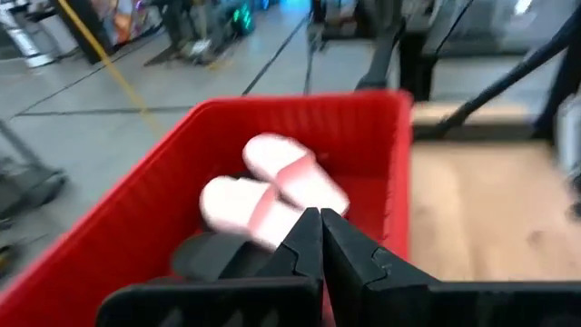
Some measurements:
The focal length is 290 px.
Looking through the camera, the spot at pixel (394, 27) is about 30.0 in away.
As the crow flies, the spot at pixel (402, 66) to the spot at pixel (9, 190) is 120.0 in.
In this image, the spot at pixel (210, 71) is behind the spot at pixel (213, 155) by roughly 127.2 in.
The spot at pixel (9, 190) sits 93.0 in from the camera.
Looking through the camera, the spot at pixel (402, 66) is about 42.3 in away.
